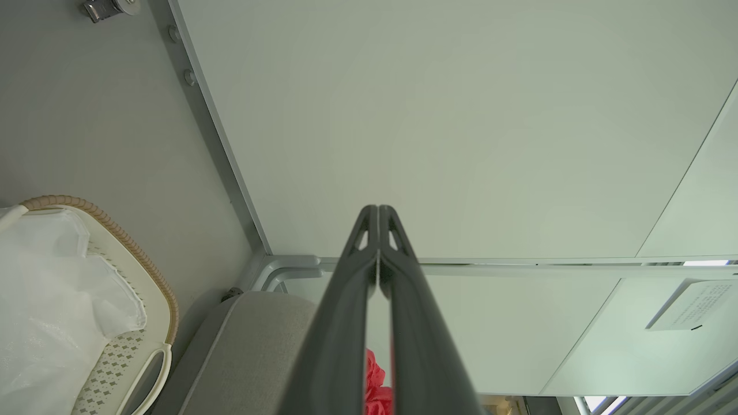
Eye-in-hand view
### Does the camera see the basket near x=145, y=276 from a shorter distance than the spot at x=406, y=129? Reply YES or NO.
YES

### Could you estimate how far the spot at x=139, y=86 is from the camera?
It's 52.6 cm away.

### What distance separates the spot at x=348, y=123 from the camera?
63.7 cm.

